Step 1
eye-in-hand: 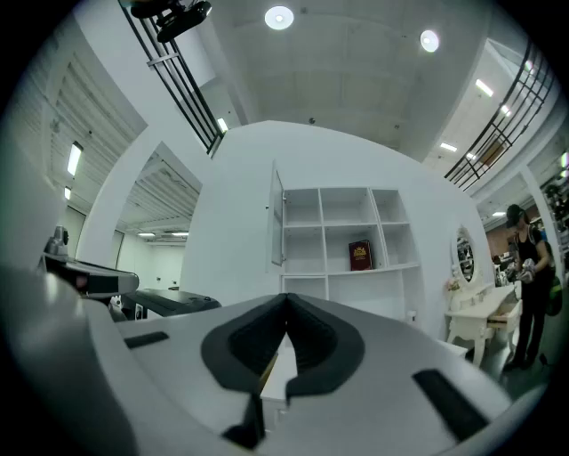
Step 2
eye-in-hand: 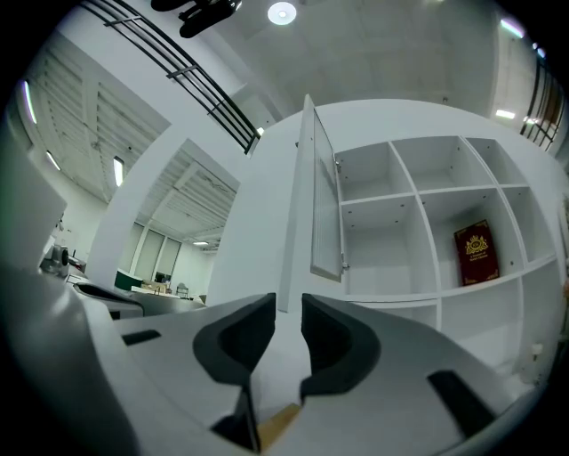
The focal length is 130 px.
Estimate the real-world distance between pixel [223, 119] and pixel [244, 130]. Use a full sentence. Going straight from pixel [223, 119] to pixel [244, 130] covers 43.4 cm.
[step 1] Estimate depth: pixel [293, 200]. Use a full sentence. The distance between the camera and pixel [293, 200] comes out to 118.7 cm.
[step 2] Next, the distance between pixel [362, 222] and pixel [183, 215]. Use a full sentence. A straight line from pixel [362, 222] to pixel [183, 215] would be 410.3 cm long.
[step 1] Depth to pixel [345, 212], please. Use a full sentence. Pixel [345, 212] appears at a camera distance of 118.6 cm.
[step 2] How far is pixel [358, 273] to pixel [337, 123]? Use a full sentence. The distance of pixel [358, 273] from pixel [337, 123] is about 149.9 cm.
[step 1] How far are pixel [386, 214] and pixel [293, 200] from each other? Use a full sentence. Pixel [386, 214] and pixel [293, 200] are 88.2 cm apart.
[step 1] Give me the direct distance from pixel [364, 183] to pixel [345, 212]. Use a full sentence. Taking depth into account, pixel [364, 183] and pixel [345, 212] are 47.6 cm apart.
